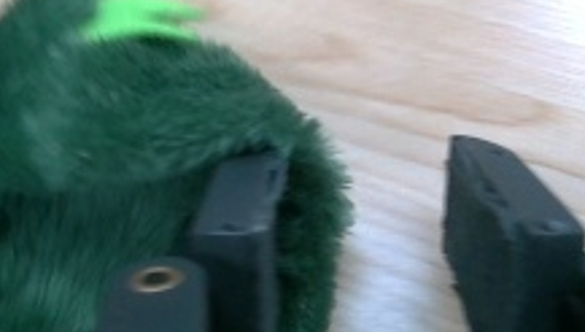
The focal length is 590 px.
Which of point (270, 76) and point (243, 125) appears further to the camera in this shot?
point (270, 76)

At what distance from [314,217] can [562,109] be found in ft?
0.23

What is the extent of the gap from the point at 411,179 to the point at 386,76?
0.089ft

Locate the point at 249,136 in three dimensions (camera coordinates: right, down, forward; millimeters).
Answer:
(-6, -5, 90)

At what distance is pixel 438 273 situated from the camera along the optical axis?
11.6 centimetres

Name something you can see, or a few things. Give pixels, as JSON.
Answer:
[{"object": "small light-green tag", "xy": [138, 12]}]

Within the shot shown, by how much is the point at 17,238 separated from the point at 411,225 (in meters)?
0.07

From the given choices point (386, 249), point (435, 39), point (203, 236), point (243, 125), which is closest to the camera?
point (203, 236)

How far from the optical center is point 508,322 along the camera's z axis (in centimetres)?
7.2

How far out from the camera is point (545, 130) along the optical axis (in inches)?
4.97

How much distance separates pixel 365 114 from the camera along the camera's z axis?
0.438 feet

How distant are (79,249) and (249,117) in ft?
0.13

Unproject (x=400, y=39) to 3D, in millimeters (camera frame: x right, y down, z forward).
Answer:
(27, -31, 142)

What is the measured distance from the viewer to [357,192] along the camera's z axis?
0.410 feet

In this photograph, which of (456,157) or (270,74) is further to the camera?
(270,74)

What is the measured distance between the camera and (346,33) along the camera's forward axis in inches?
5.68

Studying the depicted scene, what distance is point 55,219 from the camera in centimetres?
10.8

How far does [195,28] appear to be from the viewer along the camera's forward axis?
15.0cm
